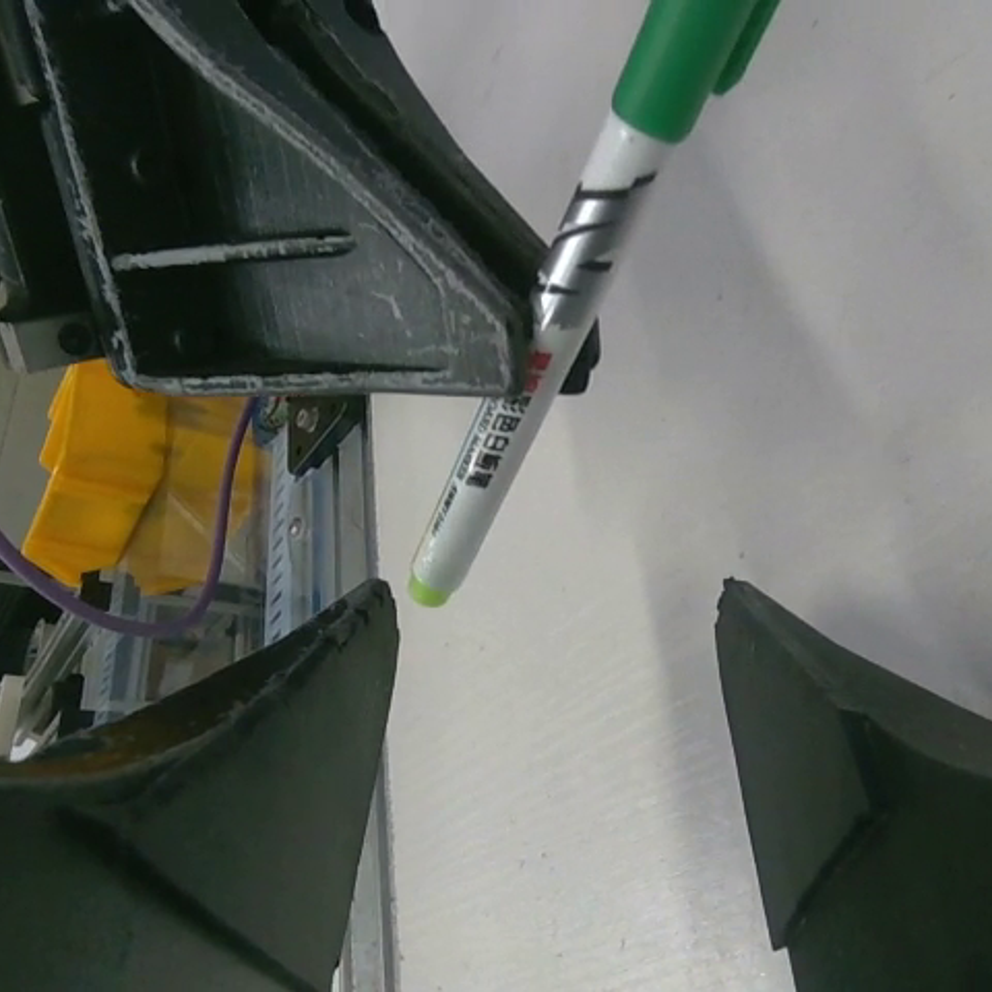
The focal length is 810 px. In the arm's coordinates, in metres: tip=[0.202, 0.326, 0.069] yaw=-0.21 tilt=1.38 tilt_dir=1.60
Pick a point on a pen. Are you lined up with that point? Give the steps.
Pen: pixel (693, 50)
Where the gripper would land if lowered vertically: (743, 639)
Gap right in the picture ≈ 0.072 m (measured in the arm's xy plane; from this camera angle, the point appears left of the landing spot)
Gap up in the picture ≈ 0.042 m
Picture right, in the arm's axes = (cos(yaw), sin(yaw)) = (cos(-0.21), sin(-0.21)) = (0.978, -0.208)
Picture up, in the arm's axes = (-sin(yaw), cos(yaw)) = (0.208, 0.978)
Move = gap right × picture right + gap up × picture up = 0.072 × (0.978, -0.208) + 0.042 × (0.208, 0.978) = (0.079, 0.026) m
New position = tip + move = (0.202, 0.326) + (0.079, 0.026) = (0.281, 0.352) m
Length of the move = √(0.079² + 0.026²) = 0.083 m
Lined up (within 0.02 m)? 0.083 ≥ 0.02, so no
